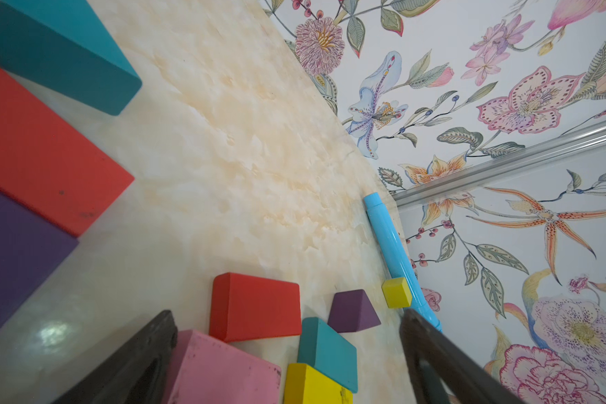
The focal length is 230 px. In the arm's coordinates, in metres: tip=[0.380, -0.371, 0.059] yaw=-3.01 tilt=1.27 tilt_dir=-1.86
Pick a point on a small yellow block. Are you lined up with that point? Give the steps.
Small yellow block: at (311, 387)
Where the gripper would land if lowered straight down: (236, 328)
Offset right in the image ≈ 0.063 m
Offset up in the image ≈ -0.025 m
Image right, in the arm's axes = (cos(yaw), sin(yaw)) = (cos(-3.01), sin(-3.01)) = (-0.991, -0.131)
Image up, in the arm's axes = (-sin(yaw), cos(yaw)) = (0.131, -0.991)
Move = offset right × image right + offset up × image up = 0.063 × (-0.991, -0.131) + (-0.025) × (0.131, -0.991) = (-0.066, 0.017) m
New position = tip + move = (0.380, -0.371) + (-0.066, 0.017) = (0.314, -0.354) m
Length of the move = √((-0.066)² + 0.017²) = 0.068 m
Lined up (within 0.02 m)? 0.068 ≥ 0.02, so no
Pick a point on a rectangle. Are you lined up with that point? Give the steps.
Rectangle: at (28, 154)
Where the gripper would land if lowered straight down: (236, 328)
Offset right in the image ≈ -0.091 m
Offset up in the image ≈ 0.040 m
Image right, in the arm's axes = (cos(yaw), sin(yaw)) = (cos(-3.01), sin(-3.01)) = (-0.991, -0.131)
Image up, in the arm's axes = (-sin(yaw), cos(yaw)) = (0.131, -0.991)
Move = offset right × image right + offset up × image up = -0.091 × (-0.991, -0.131) + 0.040 × (0.131, -0.991) = (0.095, -0.028) m
New position = tip + move = (0.380, -0.371) + (0.095, -0.028) = (0.475, -0.399) m
Length of the move = √(0.095² + (-0.028)²) = 0.099 m
Lined up (within 0.02 m)? 0.099 ≥ 0.02, so no
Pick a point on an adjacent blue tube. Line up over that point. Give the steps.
Adjacent blue tube: at (398, 264)
Where the gripper would land if lowered straight down: (236, 328)
Offset right in the image ≈ 0.299 m
Offset up in the image ≈ 0.101 m
Image right, in the arm's axes = (cos(yaw), sin(yaw)) = (cos(-3.01), sin(-3.01)) = (-0.991, -0.131)
Image up, in the arm's axes = (-sin(yaw), cos(yaw)) = (0.131, -0.991)
Move = offset right × image right + offset up × image up = 0.299 × (-0.991, -0.131) + 0.101 × (0.131, -0.991) = (-0.283, -0.139) m
New position = tip + move = (0.380, -0.371) + (-0.283, -0.139) = (0.097, -0.510) m
Length of the move = √((-0.283)² + (-0.139)²) = 0.315 m
Lined up before moving (within 0.02 m)? 0.315 ≥ 0.02, so no
